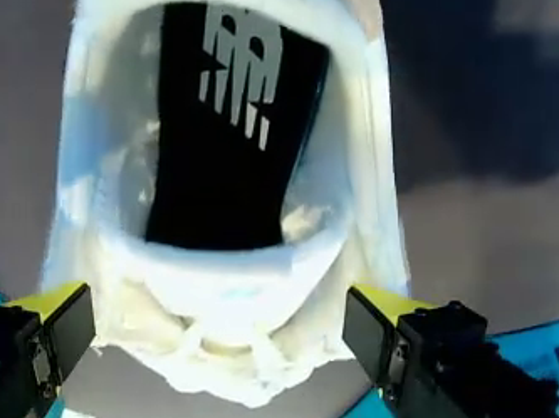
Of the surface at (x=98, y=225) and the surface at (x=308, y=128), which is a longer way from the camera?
the surface at (x=308, y=128)
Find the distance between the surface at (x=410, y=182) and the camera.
8.1 inches
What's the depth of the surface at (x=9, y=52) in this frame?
5.3 inches
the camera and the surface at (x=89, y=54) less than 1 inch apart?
no
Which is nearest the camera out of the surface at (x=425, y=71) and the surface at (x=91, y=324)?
the surface at (x=91, y=324)
